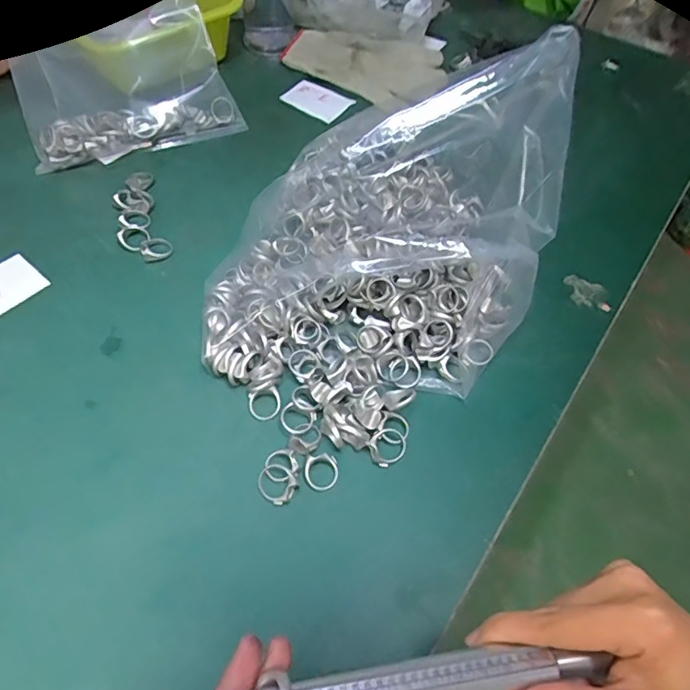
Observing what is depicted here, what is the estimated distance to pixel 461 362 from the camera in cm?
42.2

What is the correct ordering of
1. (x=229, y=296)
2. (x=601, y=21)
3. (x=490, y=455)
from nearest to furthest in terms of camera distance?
(x=490, y=455)
(x=229, y=296)
(x=601, y=21)

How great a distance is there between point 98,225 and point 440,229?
1.041 ft

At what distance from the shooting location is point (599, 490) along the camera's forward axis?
1.20 m

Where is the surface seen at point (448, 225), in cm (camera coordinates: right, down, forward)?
(9.0, -10.5, 46.6)

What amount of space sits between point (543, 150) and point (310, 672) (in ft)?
1.41

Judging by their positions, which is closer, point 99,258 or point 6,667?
point 6,667

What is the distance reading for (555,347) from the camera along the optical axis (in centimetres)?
44.8

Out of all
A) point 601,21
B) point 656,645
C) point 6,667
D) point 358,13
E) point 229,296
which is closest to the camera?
point 656,645

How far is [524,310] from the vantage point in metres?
0.44

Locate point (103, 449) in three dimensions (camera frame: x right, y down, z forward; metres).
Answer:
(-0.174, 0.076, 0.386)

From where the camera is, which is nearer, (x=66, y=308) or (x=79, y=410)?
(x=79, y=410)

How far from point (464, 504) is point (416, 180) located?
12.50 inches

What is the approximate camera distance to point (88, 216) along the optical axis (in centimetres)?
50.9

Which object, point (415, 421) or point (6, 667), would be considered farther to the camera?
point (415, 421)

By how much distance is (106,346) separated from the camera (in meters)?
0.43

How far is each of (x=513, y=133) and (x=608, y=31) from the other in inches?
56.85

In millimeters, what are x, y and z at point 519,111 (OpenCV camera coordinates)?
(152, -203, 464)

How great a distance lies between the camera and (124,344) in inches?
17.05

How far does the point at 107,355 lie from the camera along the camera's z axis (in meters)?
0.43

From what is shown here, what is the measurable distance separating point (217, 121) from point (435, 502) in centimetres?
47.3

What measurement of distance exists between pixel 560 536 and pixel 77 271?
1022 millimetres

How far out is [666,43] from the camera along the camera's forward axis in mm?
1955
